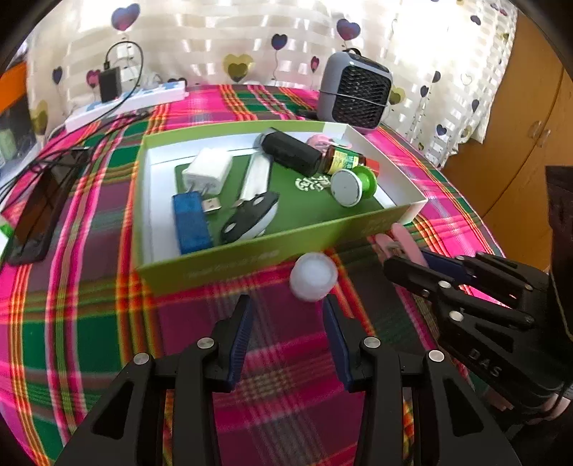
Q: distance between the green box at <250, 256> and the plug at <125, 102>, in centimeters? Answer: 38.9
Which object, the flat pink rounded bar at <402, 236> or the plug at <125, 102>, has more distance to the camera? Answer: plug
Quick one: depth of the green box at <250, 256>, in centimeters? Answer: 12.2
Please report the distance between the lens and the round white cap at <313, 276>. Report lengths in centimeters. Answer: 12.7
Depth estimate for the spot at <307, 273>, please. Report lengths in centimeters. Answer: 12.7
